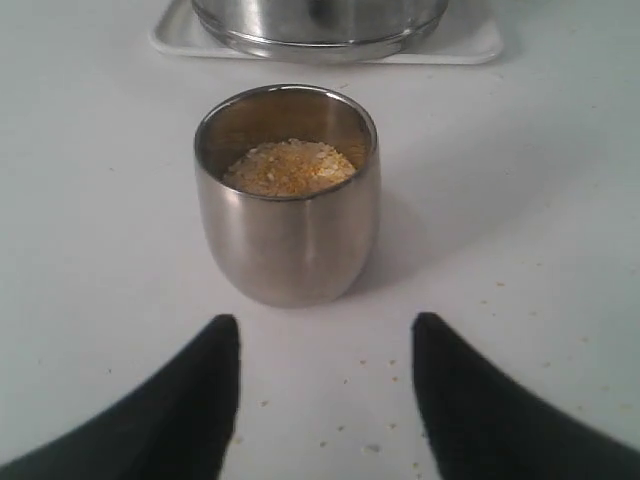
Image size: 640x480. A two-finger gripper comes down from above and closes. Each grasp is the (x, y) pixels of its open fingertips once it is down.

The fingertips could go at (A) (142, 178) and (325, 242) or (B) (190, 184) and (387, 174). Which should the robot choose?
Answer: B

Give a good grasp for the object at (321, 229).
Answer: [[192, 242], [391, 228]]

